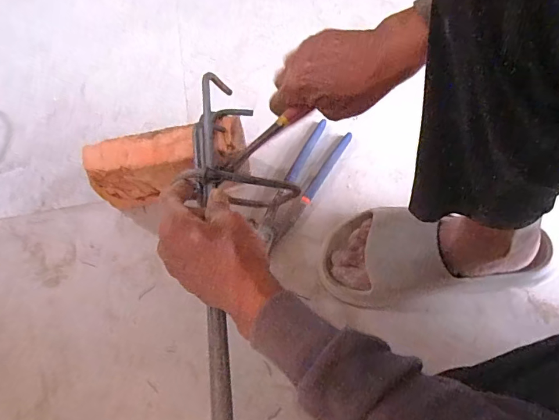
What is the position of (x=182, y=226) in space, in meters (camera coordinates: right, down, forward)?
(-0.077, 0.013, 0.337)

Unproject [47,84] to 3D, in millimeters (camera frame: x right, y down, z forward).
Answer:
(-361, -196, 665)

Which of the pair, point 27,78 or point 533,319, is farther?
point 27,78

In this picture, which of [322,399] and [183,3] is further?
[183,3]

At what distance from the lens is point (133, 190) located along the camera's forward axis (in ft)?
1.765

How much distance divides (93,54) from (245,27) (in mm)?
252

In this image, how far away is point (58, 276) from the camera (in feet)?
1.798

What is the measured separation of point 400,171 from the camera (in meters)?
0.579

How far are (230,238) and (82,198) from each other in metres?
0.353

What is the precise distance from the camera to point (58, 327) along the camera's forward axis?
0.523 meters

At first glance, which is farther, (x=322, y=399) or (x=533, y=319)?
(x=533, y=319)

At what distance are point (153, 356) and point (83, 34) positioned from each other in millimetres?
525

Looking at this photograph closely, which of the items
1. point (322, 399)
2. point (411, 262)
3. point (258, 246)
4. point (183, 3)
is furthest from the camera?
point (183, 3)

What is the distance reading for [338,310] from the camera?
51.7 cm

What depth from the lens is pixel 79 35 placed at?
2.276ft

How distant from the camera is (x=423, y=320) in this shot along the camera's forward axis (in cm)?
50.8

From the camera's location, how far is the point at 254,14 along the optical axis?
739 mm

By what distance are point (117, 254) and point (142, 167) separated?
0.136 m

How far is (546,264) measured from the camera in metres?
0.493

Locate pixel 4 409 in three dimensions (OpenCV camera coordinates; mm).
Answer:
(-312, 227, 485)

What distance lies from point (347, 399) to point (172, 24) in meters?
0.655

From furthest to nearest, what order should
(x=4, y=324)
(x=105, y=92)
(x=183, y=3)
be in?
1. (x=183, y=3)
2. (x=105, y=92)
3. (x=4, y=324)

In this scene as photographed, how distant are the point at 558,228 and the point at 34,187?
2.267 ft
